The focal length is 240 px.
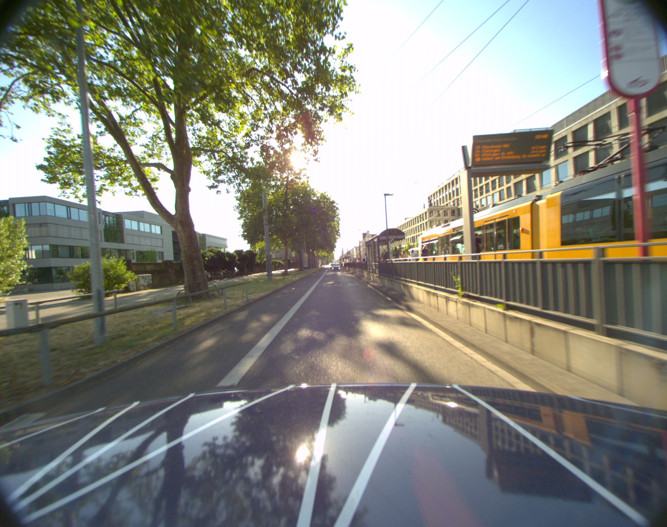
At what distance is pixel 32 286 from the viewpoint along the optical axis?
42.7 metres

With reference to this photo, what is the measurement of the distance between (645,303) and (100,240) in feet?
236

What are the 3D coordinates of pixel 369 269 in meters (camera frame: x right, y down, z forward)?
(3.26, 0.57, 21.35)

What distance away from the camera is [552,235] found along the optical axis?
795cm

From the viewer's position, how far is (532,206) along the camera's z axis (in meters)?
8.86

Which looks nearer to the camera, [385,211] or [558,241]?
[558,241]

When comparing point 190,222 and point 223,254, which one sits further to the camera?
point 223,254

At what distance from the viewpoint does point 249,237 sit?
27022mm

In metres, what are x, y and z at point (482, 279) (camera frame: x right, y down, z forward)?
(2.84, 0.30, 4.49)

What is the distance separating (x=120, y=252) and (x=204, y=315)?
6644cm

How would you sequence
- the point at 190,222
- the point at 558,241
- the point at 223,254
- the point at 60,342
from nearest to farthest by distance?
the point at 60,342, the point at 558,241, the point at 190,222, the point at 223,254

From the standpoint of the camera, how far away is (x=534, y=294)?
3.31 metres

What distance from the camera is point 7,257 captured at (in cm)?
1941

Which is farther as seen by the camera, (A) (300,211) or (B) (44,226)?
(B) (44,226)

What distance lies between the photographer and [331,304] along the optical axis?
9.32 m

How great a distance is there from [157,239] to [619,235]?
84125mm

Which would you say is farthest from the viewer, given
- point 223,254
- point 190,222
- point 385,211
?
point 223,254

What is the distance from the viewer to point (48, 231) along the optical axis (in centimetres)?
4183

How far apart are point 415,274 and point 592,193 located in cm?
527

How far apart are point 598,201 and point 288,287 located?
14954 millimetres

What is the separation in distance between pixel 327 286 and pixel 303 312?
25.8 ft

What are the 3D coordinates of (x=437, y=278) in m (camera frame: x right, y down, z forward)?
(2.86, 0.40, 6.43)

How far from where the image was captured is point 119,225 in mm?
55666
